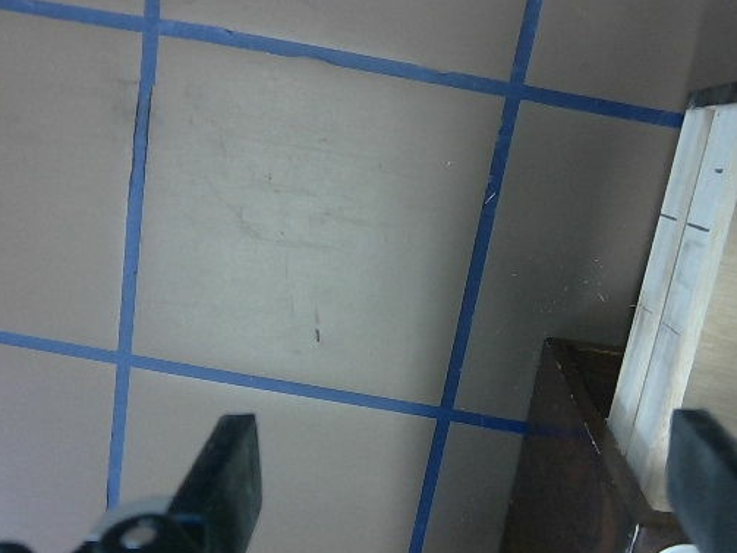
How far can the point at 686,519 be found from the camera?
0.132 m

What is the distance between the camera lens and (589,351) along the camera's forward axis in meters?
0.467

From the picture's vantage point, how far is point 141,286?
0.494 m

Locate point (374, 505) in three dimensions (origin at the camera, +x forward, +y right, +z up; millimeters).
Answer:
(532, 5, -175)

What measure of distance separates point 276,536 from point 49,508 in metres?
0.177

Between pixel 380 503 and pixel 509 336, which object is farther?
pixel 380 503

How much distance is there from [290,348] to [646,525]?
280 mm

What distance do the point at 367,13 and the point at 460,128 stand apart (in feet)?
0.307

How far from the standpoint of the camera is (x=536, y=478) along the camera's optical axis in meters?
0.451

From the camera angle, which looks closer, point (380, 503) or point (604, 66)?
point (604, 66)

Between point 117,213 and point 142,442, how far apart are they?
0.175 meters

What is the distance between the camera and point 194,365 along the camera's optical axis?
0.509 metres

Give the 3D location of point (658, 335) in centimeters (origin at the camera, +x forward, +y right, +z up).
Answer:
(32.8, 14.2, -2.9)

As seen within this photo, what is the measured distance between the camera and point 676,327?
308 millimetres

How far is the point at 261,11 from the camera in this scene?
1.422ft

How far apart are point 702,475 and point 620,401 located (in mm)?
250

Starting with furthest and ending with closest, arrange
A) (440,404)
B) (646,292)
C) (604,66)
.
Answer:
(440,404) > (604,66) > (646,292)

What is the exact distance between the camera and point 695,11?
16.25 inches

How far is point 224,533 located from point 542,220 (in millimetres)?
374

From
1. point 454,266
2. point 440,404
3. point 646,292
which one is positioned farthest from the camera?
point 440,404

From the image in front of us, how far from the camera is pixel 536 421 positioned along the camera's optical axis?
469 millimetres

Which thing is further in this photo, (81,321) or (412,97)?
(81,321)

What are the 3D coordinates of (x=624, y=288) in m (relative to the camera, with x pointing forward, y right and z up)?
(0.467, 0.178, -0.008)
